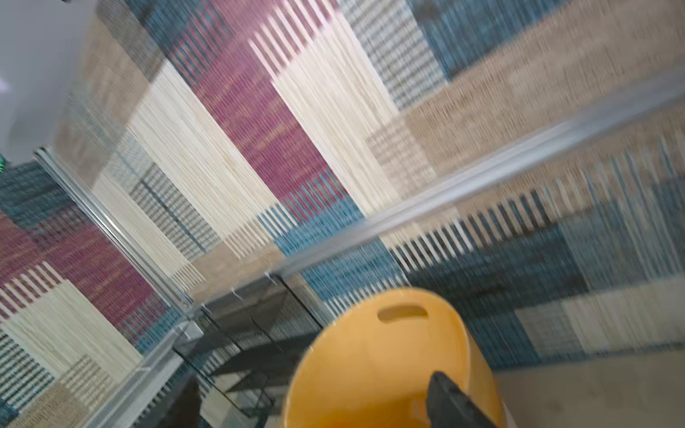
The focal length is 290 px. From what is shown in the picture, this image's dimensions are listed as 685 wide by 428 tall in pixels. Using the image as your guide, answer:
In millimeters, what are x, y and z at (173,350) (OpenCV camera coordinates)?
(-428, 323, 681)

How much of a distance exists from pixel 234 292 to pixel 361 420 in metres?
0.392

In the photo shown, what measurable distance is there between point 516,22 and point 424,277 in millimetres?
392

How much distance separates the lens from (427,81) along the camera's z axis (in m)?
0.416

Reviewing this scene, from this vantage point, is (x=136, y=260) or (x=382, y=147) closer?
(x=382, y=147)

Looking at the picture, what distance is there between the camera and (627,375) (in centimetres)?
48.7

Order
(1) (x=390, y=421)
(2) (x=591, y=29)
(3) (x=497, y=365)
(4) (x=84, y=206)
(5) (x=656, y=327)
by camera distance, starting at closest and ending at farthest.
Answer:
1. (2) (x=591, y=29)
2. (1) (x=390, y=421)
3. (5) (x=656, y=327)
4. (3) (x=497, y=365)
5. (4) (x=84, y=206)

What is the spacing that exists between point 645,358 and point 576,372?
91 millimetres

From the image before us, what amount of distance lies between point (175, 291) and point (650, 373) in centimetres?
101.2

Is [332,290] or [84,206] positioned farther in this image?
[84,206]

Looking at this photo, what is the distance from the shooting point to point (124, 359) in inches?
26.30

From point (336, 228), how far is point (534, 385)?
1.436 ft

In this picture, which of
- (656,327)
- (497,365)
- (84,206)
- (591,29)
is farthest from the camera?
(84,206)

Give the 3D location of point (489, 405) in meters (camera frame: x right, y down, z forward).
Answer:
(0.147, 0.183, 0.304)

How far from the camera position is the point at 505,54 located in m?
0.384

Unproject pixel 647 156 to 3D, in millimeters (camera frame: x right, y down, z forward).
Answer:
(376, -67, 404)

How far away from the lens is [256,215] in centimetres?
60.5

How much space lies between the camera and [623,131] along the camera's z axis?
0.399 metres

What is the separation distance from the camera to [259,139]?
513 millimetres

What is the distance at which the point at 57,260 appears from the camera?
632mm

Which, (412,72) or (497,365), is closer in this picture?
(412,72)

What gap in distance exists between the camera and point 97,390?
0.604m

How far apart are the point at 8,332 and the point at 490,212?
3.134ft
